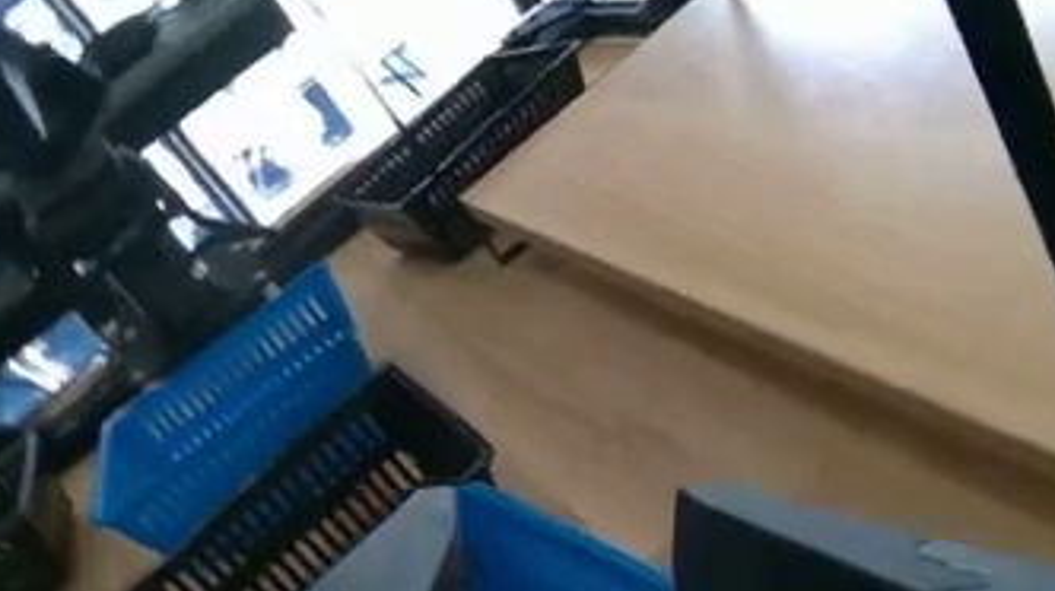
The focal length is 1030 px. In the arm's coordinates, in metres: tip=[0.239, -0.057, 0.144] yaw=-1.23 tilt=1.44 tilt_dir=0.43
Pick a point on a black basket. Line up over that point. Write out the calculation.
Black basket: pixel (389, 446)
Going straight down, the gripper lands: below the picture
Gap right in the picture ≈ -0.145 m
Gap up in the picture ≈ 0.282 m
Picture right, in the arm's axes = (cos(yaw), sin(yaw)) = (cos(-1.23), sin(-1.23)) = (0.334, -0.942)
Picture up, in the arm's axes = (-sin(yaw), cos(yaw)) = (0.942, 0.334)
Move = gap right × picture right + gap up × picture up = -0.145 × (0.334, -0.942) + 0.282 × (0.942, 0.334) = (0.217, 0.231) m
Target = tip + move = (0.239, -0.057) + (0.217, 0.231) = (0.456, 0.174) m
Distance to move = √(0.217² + 0.231²) = 0.317 m
Already lined up (within 0.02 m)? 0.317 ≥ 0.02, so no
